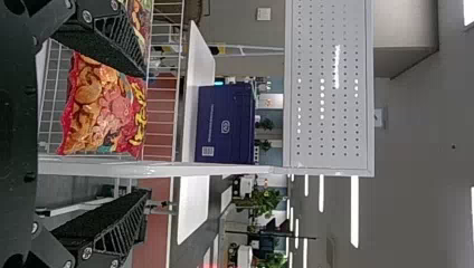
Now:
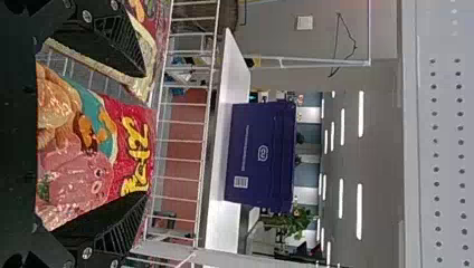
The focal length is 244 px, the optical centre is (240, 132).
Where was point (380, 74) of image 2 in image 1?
hidden
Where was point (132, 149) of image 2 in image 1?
[138, 98]
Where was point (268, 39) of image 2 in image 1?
[231, 29]
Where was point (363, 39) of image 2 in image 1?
hidden
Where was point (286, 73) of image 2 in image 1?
[247, 60]
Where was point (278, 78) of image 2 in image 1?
[240, 65]
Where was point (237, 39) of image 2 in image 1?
[201, 29]
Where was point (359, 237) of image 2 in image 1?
[321, 210]
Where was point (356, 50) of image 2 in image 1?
hidden
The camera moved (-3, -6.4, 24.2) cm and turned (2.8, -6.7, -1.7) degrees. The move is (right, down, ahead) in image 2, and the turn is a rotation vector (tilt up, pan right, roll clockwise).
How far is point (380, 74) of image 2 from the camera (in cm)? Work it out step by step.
In image 1: hidden, so can't triangulate
Depth: about 206.5 cm
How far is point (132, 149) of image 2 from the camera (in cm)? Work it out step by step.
In image 1: (138, 98)
Lens distortion: small
Corrected for the turn = (138, 98) rotated by (-2.8, 6.7, 1.7) degrees = (171, 109)
Disparity in y = 109 - 149 = -40 px
Pixels from centre = 109 - 132 = -23 px
Depth = (focal length * move down - pixels from centre * move ahead) / disparity = (244 * (-6.4) - (-23) * 24.2) / (-40) = (-1561.6 - (-556.6)) / (-40) = -1005 / (-40) = 25.1 cm
